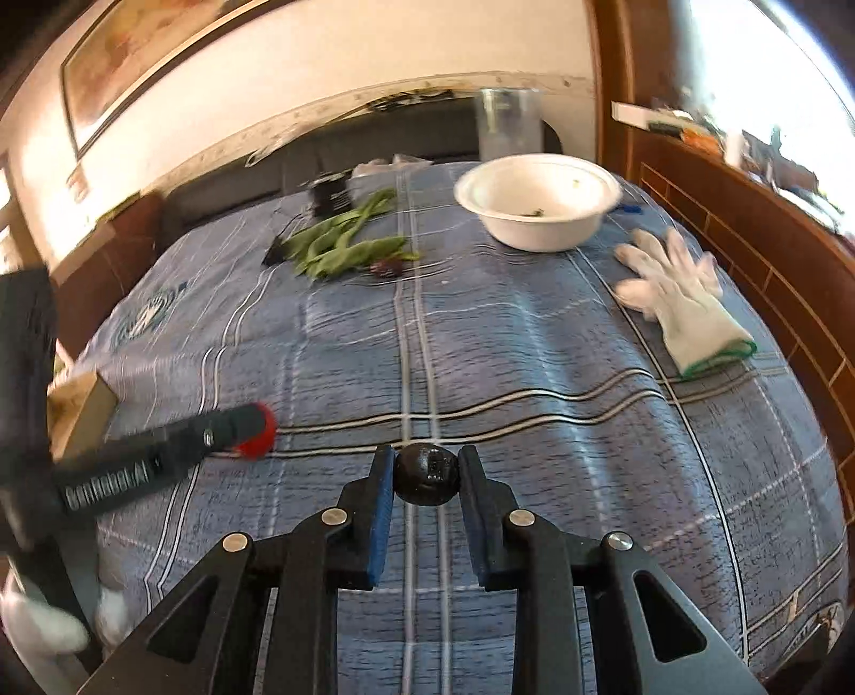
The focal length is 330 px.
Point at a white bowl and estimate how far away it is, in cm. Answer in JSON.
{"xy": [536, 199], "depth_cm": 29.2}
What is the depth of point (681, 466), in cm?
11.2
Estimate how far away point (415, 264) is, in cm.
27.3
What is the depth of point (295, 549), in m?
0.06
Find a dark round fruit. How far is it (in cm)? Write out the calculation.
Location: (427, 476)
Endpoints: (427, 443), (427, 507)
Apparent size = 507 - 443 = 64 px
Real size ≈ 2.2 cm
Distance from the camera = focal length * real size / apparent size = 330 * 2.2 / 64 = 11.3 cm
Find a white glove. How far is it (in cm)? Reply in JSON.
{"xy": [678, 297], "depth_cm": 16.7}
